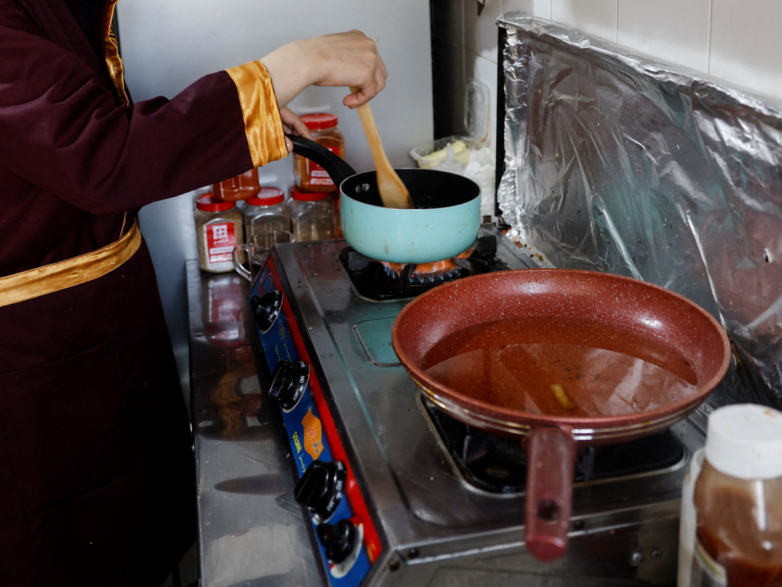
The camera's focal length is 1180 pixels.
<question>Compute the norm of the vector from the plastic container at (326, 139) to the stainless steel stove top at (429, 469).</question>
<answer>81.2 centimetres</answer>
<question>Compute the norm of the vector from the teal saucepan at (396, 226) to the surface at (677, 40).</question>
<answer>35.0 centimetres</answer>
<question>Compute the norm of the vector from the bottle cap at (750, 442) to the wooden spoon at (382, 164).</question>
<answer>65.6 centimetres</answer>
